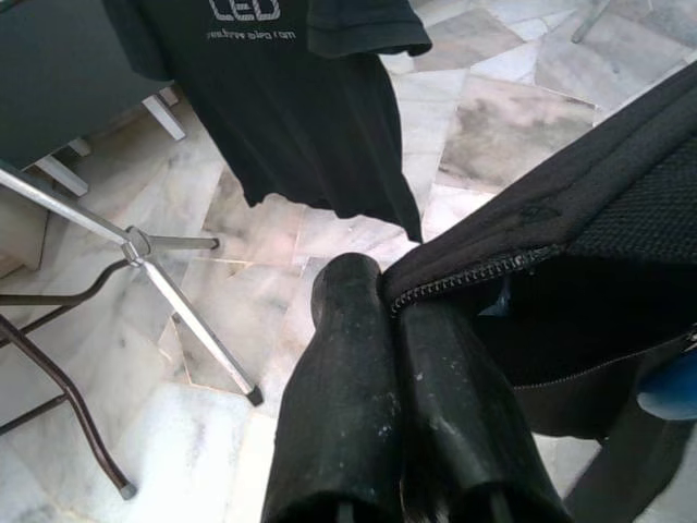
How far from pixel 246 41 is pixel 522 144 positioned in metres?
0.662

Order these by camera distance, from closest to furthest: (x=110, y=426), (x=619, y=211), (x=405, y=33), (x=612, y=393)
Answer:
(x=619, y=211), (x=612, y=393), (x=405, y=33), (x=110, y=426)

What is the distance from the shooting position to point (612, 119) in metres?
0.096

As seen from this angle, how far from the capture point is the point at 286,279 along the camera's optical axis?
940 millimetres

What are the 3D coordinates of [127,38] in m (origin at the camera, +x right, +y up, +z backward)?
(-0.276, 0.284, -0.542)

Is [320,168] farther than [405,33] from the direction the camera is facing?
Yes

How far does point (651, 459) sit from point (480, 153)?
88.7cm

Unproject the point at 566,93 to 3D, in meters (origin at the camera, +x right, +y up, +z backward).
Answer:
(0.491, 0.383, -0.966)

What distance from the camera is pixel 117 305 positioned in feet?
3.569

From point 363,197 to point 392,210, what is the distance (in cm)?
5.4

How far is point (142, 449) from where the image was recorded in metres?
0.855

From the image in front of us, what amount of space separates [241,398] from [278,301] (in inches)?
8.12

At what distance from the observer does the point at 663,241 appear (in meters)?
0.061

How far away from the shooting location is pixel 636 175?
6.9 centimetres

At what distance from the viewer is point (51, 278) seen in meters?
1.256

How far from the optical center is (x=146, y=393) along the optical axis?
0.917 metres

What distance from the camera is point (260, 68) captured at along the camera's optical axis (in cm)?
51.8

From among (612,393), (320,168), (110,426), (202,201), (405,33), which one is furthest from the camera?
(202,201)

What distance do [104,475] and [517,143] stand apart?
3.577ft

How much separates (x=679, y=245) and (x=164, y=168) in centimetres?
143.4

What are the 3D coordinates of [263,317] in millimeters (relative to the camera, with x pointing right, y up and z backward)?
(-177, -112, -913)

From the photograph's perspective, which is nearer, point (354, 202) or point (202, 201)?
point (354, 202)

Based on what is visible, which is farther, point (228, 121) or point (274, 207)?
point (274, 207)
